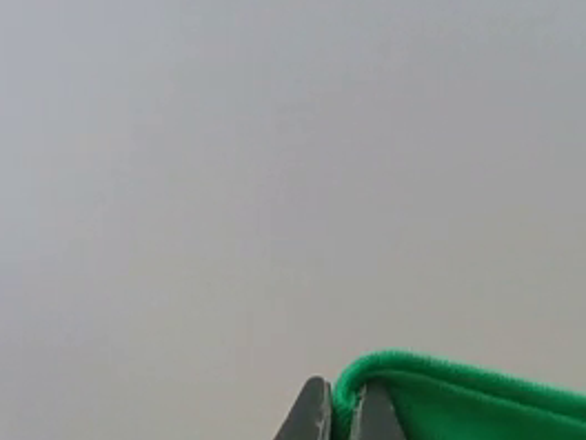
How much farther than the point at column 371, row 156 is the point at column 138, row 130 from the camera? [meters] Answer in a sentence. Answer: With the point at column 371, row 156 set to zero depth, the point at column 138, row 130 sits at 0.089 meters.
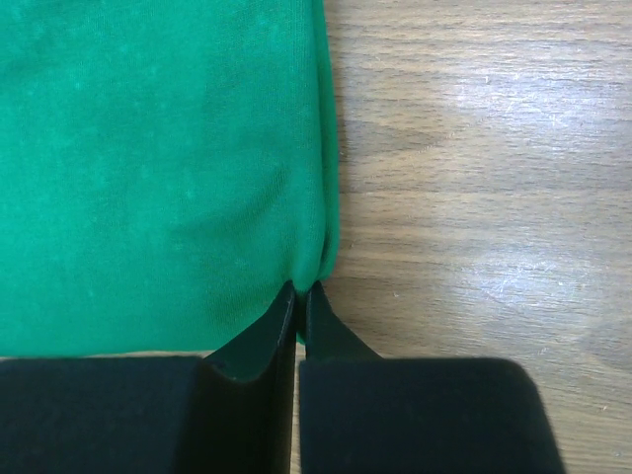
How much farther than the point at column 468, row 50 is the point at column 130, row 282 from the camera? [meters] Answer in a sentence. Answer: With the point at column 468, row 50 set to zero depth, the point at column 130, row 282 sits at 0.042 meters.
